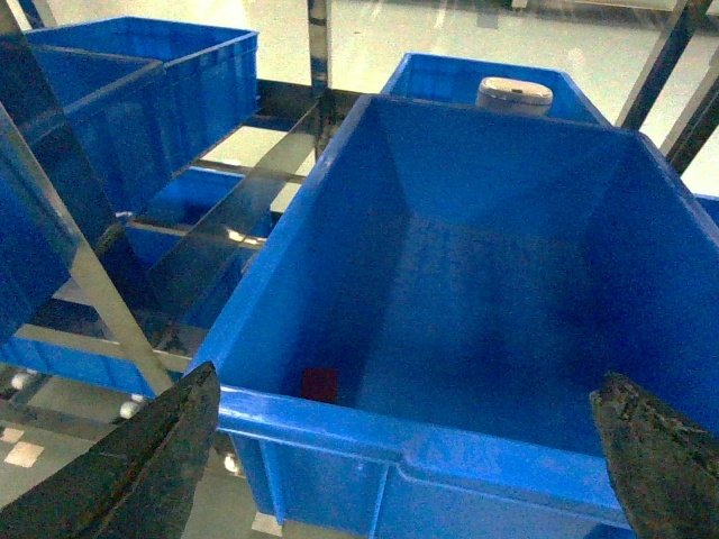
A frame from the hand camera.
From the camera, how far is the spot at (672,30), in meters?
Maybe 0.781 meters.

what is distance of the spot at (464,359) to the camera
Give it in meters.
Roughly 0.475 meters.

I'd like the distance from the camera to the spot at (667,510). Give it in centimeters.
7.8 centimeters or so.

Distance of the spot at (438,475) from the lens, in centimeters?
The spot at (438,475) sits about 19.8 centimeters away.

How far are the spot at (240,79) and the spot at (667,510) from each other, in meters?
Around 1.006 meters.

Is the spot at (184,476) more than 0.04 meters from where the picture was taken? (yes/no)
Yes

